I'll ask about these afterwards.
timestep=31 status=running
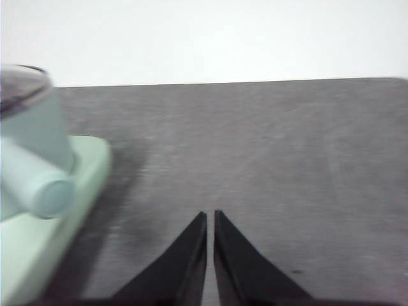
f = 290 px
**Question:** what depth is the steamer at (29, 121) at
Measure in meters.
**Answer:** 0.230

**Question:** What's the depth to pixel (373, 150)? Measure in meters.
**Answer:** 0.409

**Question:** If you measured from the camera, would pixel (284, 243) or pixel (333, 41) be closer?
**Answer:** pixel (284, 243)

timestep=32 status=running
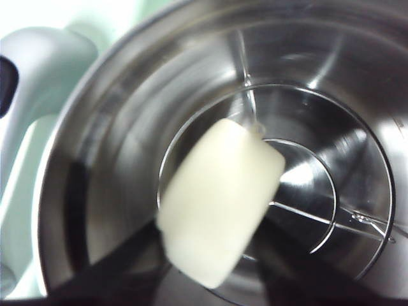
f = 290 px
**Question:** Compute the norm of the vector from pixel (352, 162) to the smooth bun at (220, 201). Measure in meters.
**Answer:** 0.068

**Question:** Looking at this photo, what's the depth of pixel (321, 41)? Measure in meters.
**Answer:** 0.097

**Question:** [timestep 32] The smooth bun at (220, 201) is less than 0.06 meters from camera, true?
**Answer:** No

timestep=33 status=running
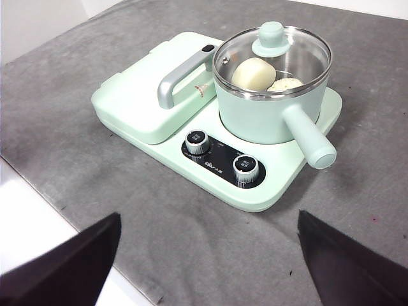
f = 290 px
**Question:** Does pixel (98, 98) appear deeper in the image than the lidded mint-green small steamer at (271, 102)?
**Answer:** Yes

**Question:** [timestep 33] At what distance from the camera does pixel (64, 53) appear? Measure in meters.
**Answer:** 0.776

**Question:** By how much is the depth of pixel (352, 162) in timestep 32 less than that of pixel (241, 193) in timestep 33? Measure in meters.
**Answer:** 0.233

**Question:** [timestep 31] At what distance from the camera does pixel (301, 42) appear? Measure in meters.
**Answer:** 0.644

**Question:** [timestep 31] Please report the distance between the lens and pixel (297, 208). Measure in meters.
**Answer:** 0.313

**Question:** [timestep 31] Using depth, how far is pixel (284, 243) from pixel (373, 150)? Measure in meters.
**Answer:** 0.229

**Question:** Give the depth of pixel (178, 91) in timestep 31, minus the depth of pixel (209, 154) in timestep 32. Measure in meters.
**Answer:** 0.566

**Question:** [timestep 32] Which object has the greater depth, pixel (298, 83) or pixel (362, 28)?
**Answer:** pixel (298, 83)

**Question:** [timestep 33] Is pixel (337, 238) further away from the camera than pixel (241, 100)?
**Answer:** No

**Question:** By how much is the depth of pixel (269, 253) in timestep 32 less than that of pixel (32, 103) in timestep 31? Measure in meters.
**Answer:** 0.138

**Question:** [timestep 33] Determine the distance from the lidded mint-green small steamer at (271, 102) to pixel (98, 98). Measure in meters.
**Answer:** 0.290

